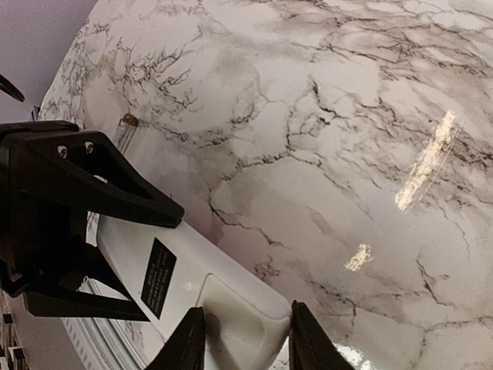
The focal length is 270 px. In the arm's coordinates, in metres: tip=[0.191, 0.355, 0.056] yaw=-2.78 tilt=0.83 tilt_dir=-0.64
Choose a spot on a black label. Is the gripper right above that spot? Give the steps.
Black label: at (159, 267)
Going straight down, the gripper lands at: (246, 316)
Gap right in the picture ≈ -0.039 m
Gap up in the picture ≈ 0.018 m
Picture right, in the arm's axes = (cos(yaw), sin(yaw)) = (cos(-2.78), sin(-2.78)) = (-0.935, -0.354)
Picture up, in the arm's axes = (-sin(yaw), cos(yaw)) = (0.354, -0.935)
Move = gap right * picture right + gap up * picture up = -0.039 * (-0.935, -0.354) + 0.018 * (0.354, -0.935) = (0.043, -0.003) m
Target = tip + move = (0.191, 0.355) + (0.043, -0.003) = (0.234, 0.352) m
Distance to move = sqrt(0.043^2 + (-0.003)^2) = 0.043 m
Lined up (within 0.02 m)? 0.043 >= 0.02, so no
